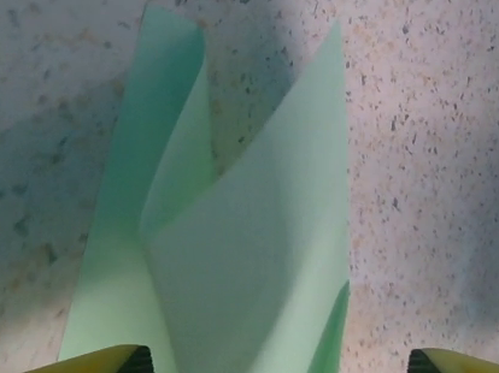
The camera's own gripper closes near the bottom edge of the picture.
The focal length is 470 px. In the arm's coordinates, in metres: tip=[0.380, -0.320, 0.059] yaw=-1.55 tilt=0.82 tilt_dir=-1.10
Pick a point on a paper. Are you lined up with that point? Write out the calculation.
Paper: pixel (221, 274)
Where the gripper would land if lowered straight down: (166, 306)
Offset right in the image: about 0.018 m
Offset up in the image: about 0.005 m
Image right, in the arm's axes = (cos(yaw), sin(yaw)) = (cos(-1.55), sin(-1.55)) = (0.021, -1.000)
Image up, in the arm's axes = (-sin(yaw), cos(yaw)) = (1.000, 0.021)
Move = offset right * image right + offset up * image up = 0.018 * (0.021, -1.000) + 0.005 * (1.000, 0.021) = (0.005, -0.018) m
Goal = tip + move = (0.380, -0.320) + (0.005, -0.018) = (0.385, -0.338) m
Length of the move = sqrt(0.005^2 + (-0.018)^2) = 0.019 m
Lined up (within 0.02 m)? 0.019 < 0.02, so yes
